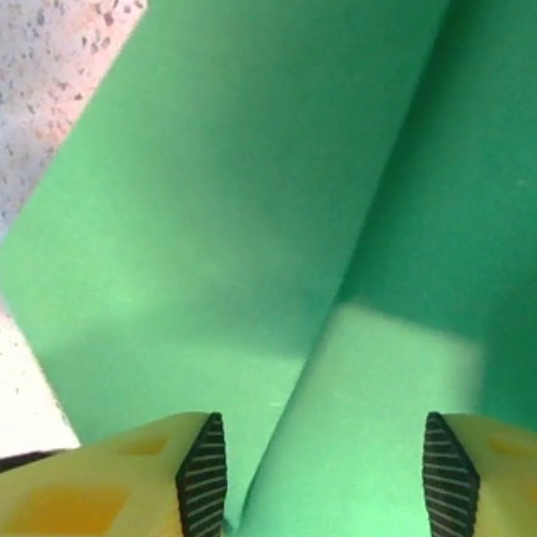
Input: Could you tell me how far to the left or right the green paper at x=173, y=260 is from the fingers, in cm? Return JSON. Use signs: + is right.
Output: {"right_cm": -3.1}
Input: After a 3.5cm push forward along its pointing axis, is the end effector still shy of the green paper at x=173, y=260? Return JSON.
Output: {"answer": true}
